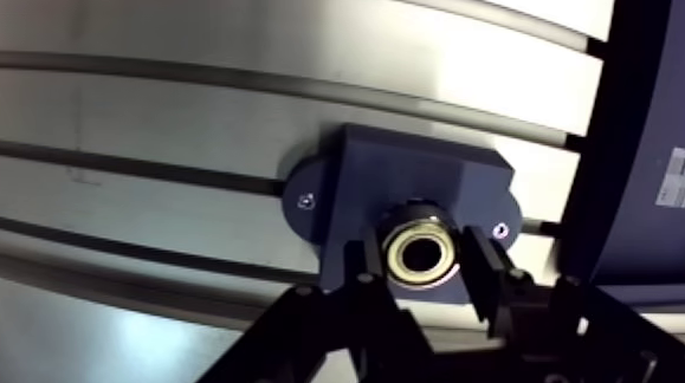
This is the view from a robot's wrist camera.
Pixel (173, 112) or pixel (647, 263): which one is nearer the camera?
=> Pixel (173, 112), by the look of it.
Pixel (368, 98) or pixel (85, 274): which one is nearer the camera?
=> Pixel (368, 98), by the look of it.
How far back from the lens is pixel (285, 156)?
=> I'd say 20.7 cm.
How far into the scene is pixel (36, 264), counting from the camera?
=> Looks like 23.0 cm.
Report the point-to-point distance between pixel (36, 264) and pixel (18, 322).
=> About 4.8 cm.
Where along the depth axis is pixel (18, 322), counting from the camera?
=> About 23.3 cm from the camera.
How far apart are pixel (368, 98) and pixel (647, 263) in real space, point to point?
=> ~20.1 cm
